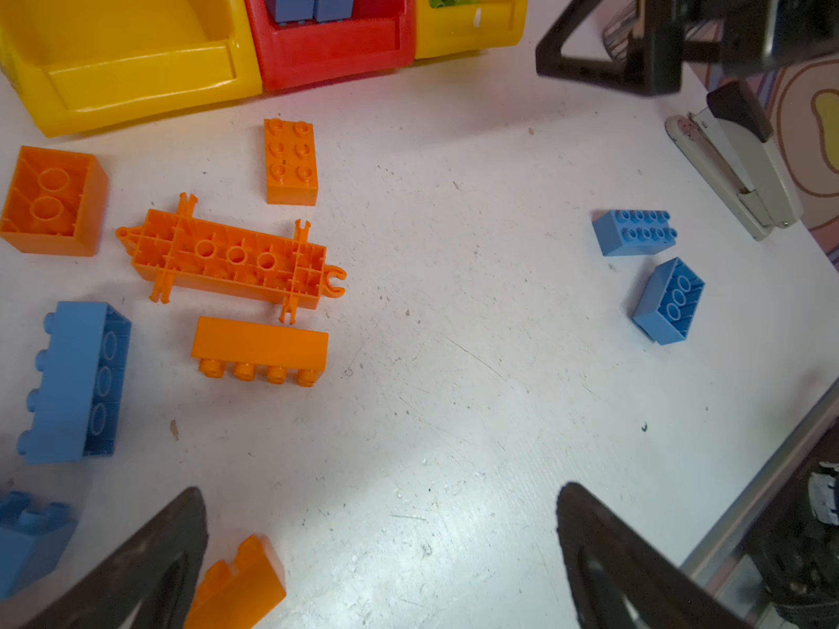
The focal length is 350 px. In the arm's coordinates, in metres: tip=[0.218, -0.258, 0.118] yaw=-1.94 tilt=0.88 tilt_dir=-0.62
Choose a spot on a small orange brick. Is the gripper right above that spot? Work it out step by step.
Small orange brick: at (240, 582)
Going straight down, the gripper lands at: (316, 484)
Error right in the picture ≈ -0.034 m
Error up in the picture ≈ -0.032 m
Picture right, in the arm's axes = (cos(yaw), sin(yaw)) = (cos(-1.94), sin(-1.94)) = (-0.361, -0.933)
Picture up, in the arm's axes = (-sin(yaw), cos(yaw)) = (0.933, -0.361)
Move = error right * picture right + error up * picture up = -0.034 * (-0.361, -0.933) + (-0.032) * (0.933, -0.361) = (-0.018, 0.043) m
Target = tip + move = (0.218, -0.258) + (-0.018, 0.043) = (0.200, -0.215) m
Length of the move = sqrt((-0.018)^2 + 0.043^2) = 0.047 m
Lined up (within 0.02 m)? 0.047 >= 0.02, so no
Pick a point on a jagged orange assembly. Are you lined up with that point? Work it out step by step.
Jagged orange assembly: at (233, 261)
Going straight down, the gripper lands at: (316, 484)
Error right in the picture ≈ -0.057 m
Error up in the picture ≈ 0.111 m
Picture right, in the arm's axes = (cos(yaw), sin(yaw)) = (cos(-1.94), sin(-1.94)) = (-0.361, -0.933)
Picture up, in the arm's axes = (-sin(yaw), cos(yaw)) = (0.933, -0.361)
Move = error right * picture right + error up * picture up = -0.057 * (-0.361, -0.933) + 0.111 * (0.933, -0.361) = (0.124, 0.013) m
Target = tip + move = (0.218, -0.258) + (0.124, 0.013) = (0.342, -0.245) m
Length of the move = sqrt(0.124^2 + 0.013^2) = 0.125 m
Lined up (within 0.02 m)? 0.125 >= 0.02, so no
